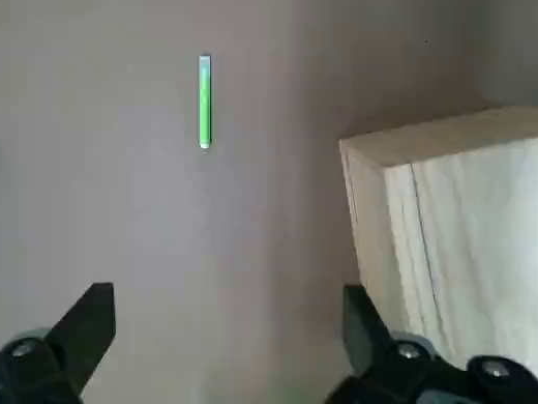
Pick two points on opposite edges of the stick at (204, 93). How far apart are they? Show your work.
Physical span ≈ 13.7 cm
Endpoints: (204, 55), (204, 149)
Span in pixels = 149 - 55 = 94 px
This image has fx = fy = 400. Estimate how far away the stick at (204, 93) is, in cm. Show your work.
Distance = focal length · physical span / span in pixels = 400 · 13.7 / 94 = 58.3 cm
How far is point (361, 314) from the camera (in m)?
0.121
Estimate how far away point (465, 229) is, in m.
0.412
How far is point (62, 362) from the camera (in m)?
0.107
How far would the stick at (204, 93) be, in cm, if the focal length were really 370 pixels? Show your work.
Distance = focal length · physical span / span in pixels = 370 · 13.7 / 94 = 53.9 cm
